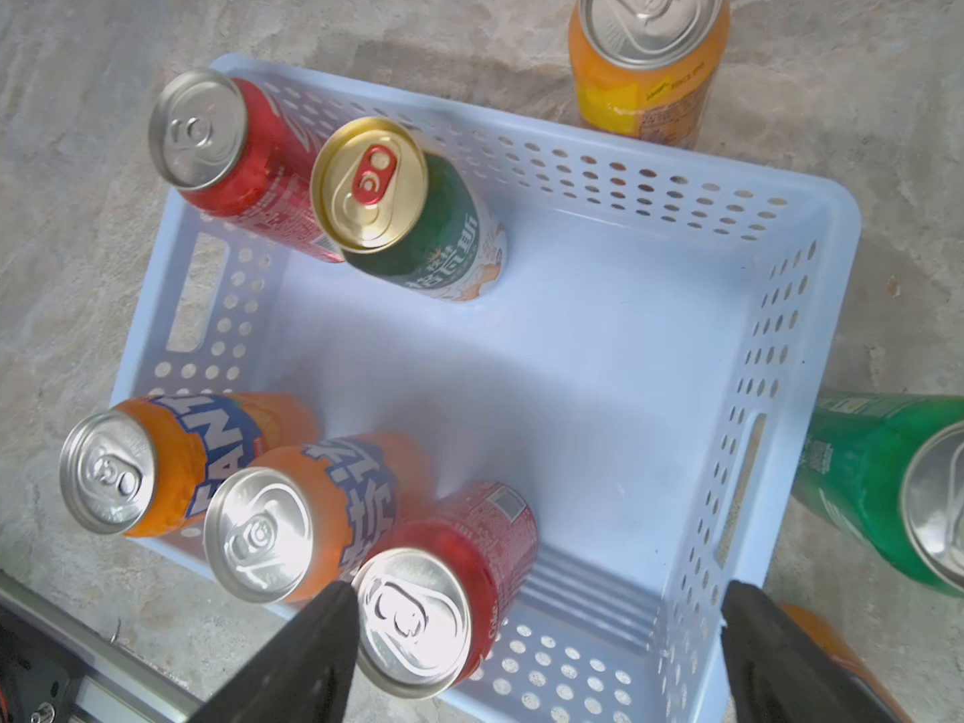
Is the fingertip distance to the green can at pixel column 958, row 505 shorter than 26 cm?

Yes

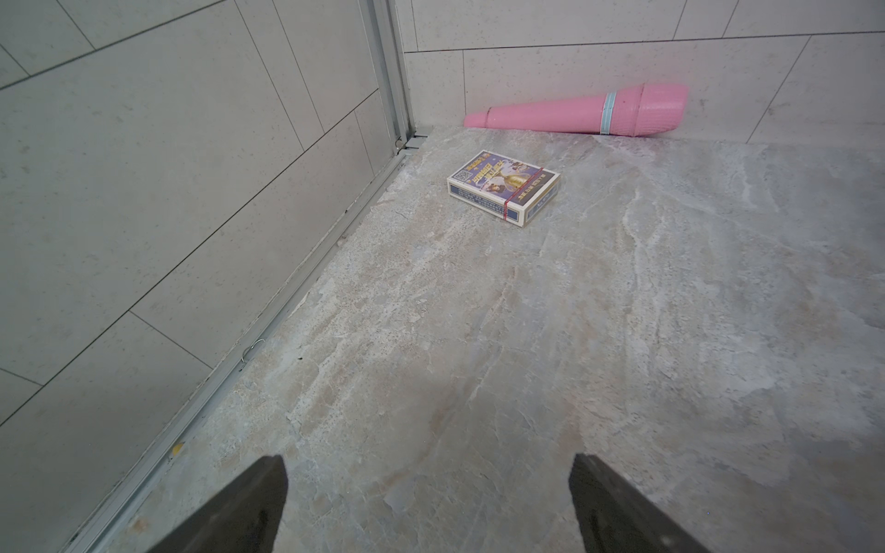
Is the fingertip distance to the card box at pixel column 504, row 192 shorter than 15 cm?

No

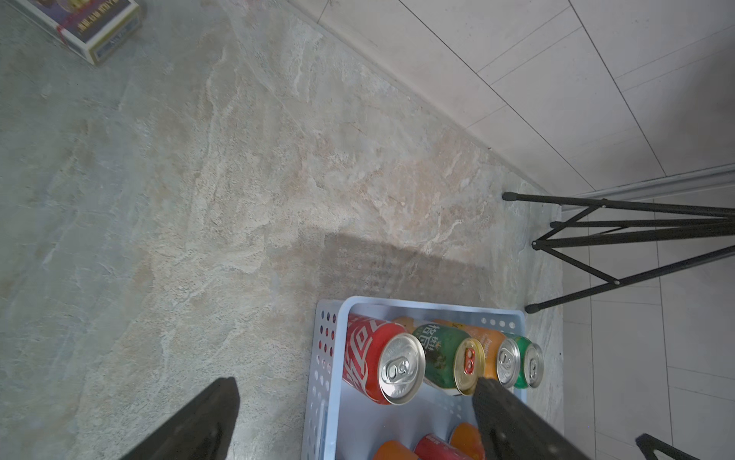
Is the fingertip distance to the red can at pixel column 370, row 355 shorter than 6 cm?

No

